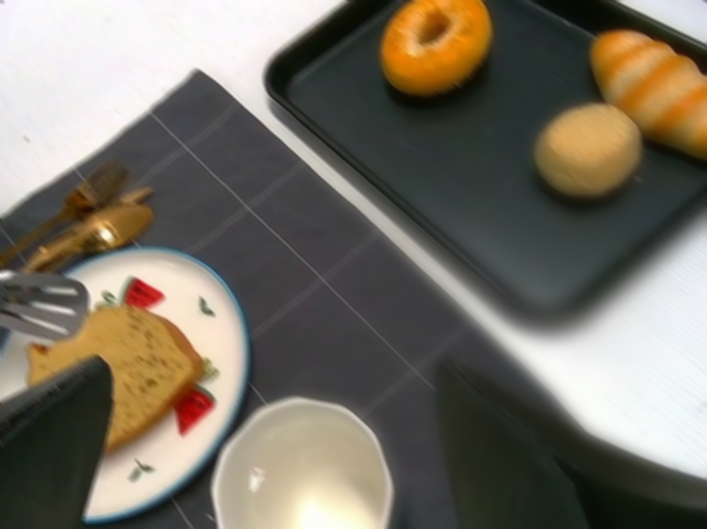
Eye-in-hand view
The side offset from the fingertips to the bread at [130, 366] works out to 4.3in left.
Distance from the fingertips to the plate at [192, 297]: 12.4in.
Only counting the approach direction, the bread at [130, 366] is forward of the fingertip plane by 5.7in.
